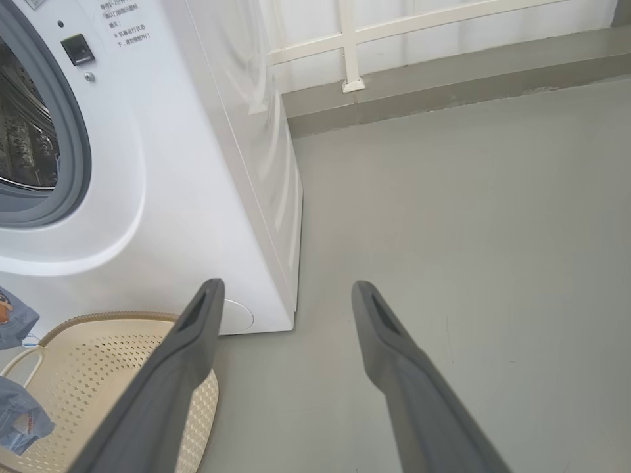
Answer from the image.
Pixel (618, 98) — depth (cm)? 83.4 cm.
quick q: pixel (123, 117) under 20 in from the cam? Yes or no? Yes.
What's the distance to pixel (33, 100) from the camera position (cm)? 50.9 cm.
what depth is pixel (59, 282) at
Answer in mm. 418 mm.
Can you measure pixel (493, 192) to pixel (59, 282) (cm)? 77.2 cm.
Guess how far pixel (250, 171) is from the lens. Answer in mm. 367 mm.
